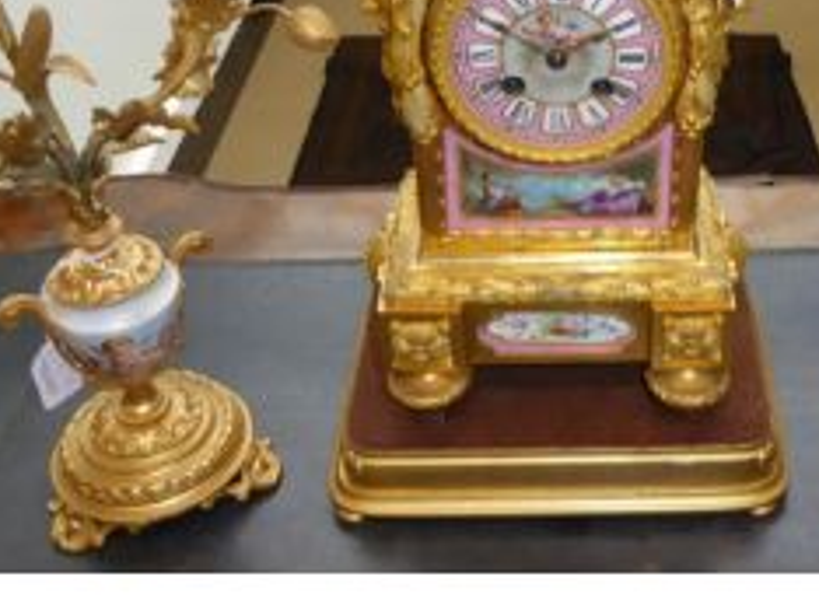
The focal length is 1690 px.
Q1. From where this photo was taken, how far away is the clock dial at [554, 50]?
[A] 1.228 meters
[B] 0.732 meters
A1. B

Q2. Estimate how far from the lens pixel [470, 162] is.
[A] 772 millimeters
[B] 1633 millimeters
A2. A

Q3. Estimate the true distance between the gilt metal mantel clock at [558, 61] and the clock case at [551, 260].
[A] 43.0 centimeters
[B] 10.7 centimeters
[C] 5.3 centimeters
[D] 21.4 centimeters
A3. B

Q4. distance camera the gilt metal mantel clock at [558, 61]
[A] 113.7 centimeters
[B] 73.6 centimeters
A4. B

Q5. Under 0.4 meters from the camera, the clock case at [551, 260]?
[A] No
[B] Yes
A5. A

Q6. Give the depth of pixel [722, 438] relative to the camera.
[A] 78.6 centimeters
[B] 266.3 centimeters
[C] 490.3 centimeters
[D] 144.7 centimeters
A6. A

